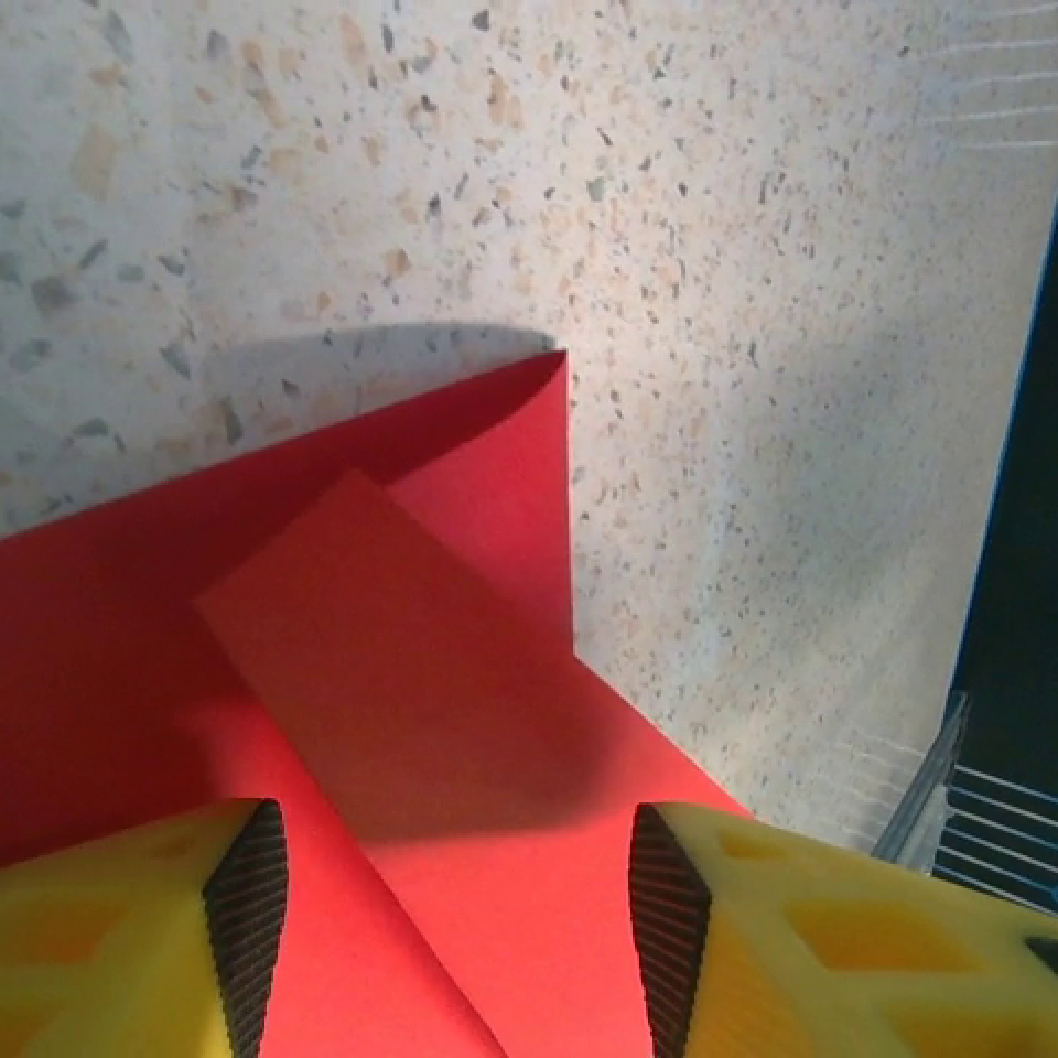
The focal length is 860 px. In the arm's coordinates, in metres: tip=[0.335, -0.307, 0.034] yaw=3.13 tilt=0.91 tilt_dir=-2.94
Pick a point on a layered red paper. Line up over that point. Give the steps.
Layered red paper: pixel (404, 640)
Going straight down, the gripper lands at: (377, 800)
Gap right in the picture ≈ 0.007 m
Gap up in the picture ≈ 0.017 m
Picture right, in the arm's axes = (cos(yaw), sin(yaw)) = (cos(3.13), sin(3.13)) = (-1.000, 0.012)
Picture up, in the arm's axes = (-sin(yaw), cos(yaw)) = (-0.012, -1.000)
Move = gap right * picture right + gap up * picture up = 0.007 * (-1.000, 0.012) + 0.017 * (-0.012, -1.000) = (-0.007, -0.017) m
Goal = tip + move = (0.335, -0.307) + (-0.007, -0.017) = (0.328, -0.324) m
Distance to move = sqrt((-0.007)^2 + (-0.017)^2) = 0.018 m
Lined up before the move (within 0.02 m)? 0.018 < 0.02, so yes
